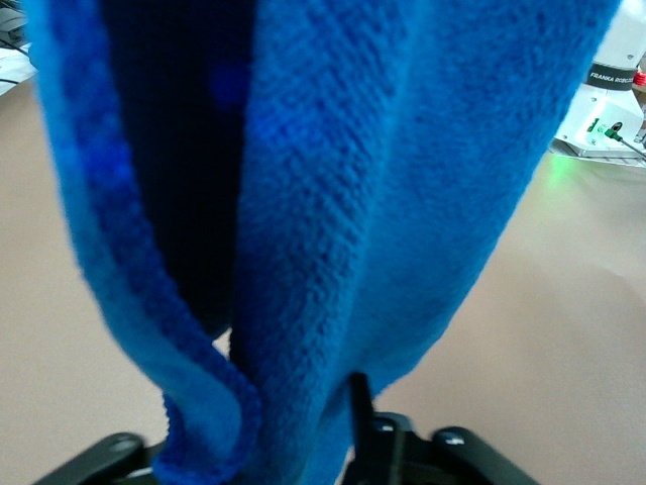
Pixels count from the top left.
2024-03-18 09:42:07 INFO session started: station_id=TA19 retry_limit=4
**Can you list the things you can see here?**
I can see a blue cloth, black gripper fingers, a beige tabletop, part of a white robot and some cables.

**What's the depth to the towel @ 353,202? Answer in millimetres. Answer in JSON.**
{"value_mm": 87}

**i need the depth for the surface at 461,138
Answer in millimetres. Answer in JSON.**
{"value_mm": 99}

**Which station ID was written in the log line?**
Station ID TA19.

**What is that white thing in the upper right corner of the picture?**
It looks like the base of a white robot arm with a dark band around it.

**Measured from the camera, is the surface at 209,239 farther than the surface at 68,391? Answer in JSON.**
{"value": false}

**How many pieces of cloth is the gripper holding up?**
There is one piece of cloth.

